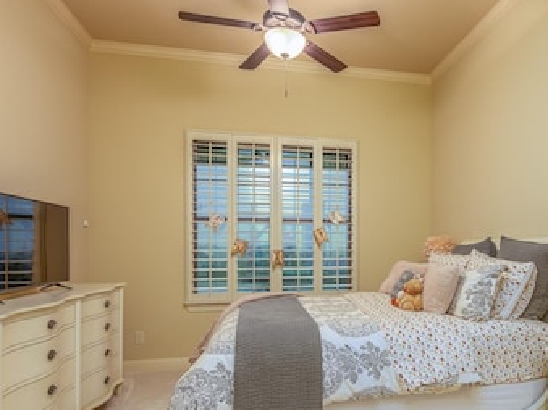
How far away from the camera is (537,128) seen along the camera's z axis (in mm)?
2676

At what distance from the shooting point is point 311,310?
2535mm

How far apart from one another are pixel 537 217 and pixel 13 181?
3.61 meters

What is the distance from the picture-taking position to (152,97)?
178 inches

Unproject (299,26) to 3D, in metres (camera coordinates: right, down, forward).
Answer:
(0.21, -1.13, 2.79)

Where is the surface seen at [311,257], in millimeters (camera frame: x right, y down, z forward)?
(439, 582, 4418)

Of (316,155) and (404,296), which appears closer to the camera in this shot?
(404,296)

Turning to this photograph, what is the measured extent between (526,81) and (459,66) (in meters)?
1.18

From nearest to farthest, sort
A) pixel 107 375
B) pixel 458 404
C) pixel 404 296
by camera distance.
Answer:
1. pixel 458 404
2. pixel 404 296
3. pixel 107 375

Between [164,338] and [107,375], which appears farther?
[164,338]

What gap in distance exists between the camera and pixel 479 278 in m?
2.18

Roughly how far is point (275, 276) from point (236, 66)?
2.19m

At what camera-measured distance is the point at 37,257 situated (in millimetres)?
2926

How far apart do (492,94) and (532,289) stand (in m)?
1.89

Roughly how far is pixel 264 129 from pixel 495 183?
240cm

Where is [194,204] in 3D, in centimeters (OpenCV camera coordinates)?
(-74, 2, 445)

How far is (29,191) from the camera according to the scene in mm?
3388

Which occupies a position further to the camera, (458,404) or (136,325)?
(136,325)

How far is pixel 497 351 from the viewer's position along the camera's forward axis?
1896 mm

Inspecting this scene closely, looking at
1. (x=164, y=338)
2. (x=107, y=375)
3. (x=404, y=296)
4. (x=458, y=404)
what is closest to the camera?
(x=458, y=404)

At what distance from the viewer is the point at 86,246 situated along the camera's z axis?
170 inches

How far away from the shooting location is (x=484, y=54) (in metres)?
3.46

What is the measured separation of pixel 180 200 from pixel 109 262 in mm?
886
